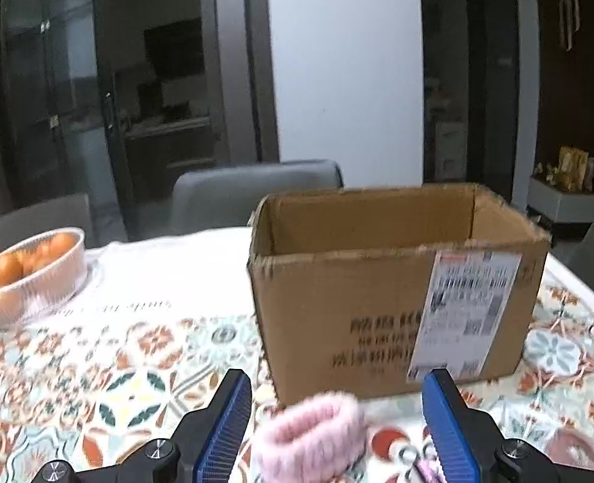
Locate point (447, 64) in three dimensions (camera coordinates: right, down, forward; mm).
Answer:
(1459, -1835, 3292)

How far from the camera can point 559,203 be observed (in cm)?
186.2

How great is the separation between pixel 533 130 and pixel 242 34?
6.456 ft

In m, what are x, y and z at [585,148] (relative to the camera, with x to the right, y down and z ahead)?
(2.049, -0.744, 2.084)

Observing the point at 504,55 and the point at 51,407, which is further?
the point at 504,55

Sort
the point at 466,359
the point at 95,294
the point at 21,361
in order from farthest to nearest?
1. the point at 95,294
2. the point at 21,361
3. the point at 466,359

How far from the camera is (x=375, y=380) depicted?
296 millimetres

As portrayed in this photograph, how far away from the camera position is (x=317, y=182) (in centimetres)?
73.8

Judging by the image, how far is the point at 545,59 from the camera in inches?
73.64

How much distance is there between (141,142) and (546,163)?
339.1 centimetres

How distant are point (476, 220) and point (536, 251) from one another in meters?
0.132

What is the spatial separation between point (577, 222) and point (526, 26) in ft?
4.649

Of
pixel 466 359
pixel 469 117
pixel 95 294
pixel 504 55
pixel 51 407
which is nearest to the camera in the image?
pixel 466 359

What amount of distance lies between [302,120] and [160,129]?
7.660ft

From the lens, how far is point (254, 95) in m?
1.425

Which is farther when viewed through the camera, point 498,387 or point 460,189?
point 460,189

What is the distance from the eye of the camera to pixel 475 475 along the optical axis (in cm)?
6.3

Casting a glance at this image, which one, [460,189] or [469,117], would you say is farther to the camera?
[469,117]

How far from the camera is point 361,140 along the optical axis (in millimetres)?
1448

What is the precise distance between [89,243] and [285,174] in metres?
0.469

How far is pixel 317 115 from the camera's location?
140.9 cm

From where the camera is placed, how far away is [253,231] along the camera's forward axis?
0.984 ft

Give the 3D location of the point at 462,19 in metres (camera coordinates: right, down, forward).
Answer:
(1.507, -2.201, 2.941)
